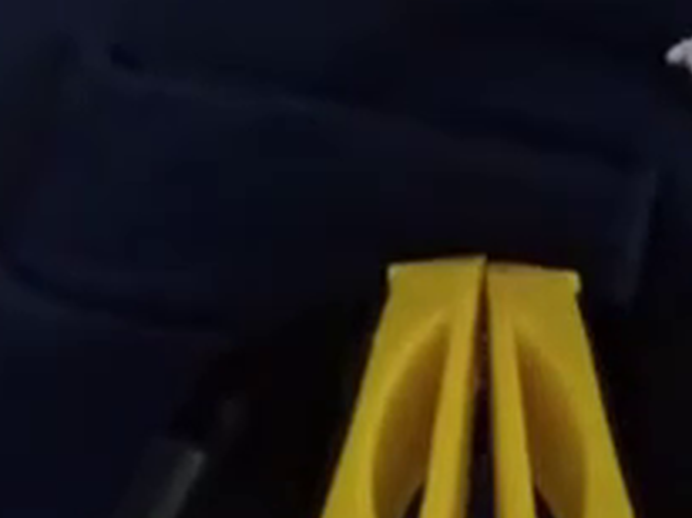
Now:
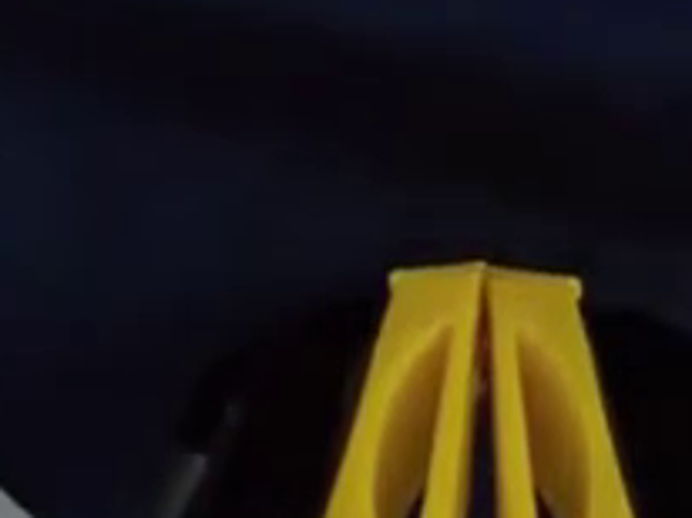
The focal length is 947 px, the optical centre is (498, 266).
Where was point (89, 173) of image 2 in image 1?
out of view
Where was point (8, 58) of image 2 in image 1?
out of view
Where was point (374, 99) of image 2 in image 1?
out of view
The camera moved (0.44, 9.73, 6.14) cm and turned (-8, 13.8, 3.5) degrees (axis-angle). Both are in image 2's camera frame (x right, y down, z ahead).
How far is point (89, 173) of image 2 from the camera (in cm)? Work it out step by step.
Match in image 1: out of view, so can't triangulate
Depth by eye ≈ 18.5 cm
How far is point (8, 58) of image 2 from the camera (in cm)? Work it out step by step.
Match in image 1: out of view, so can't triangulate
Depth by eye ≈ 17.3 cm
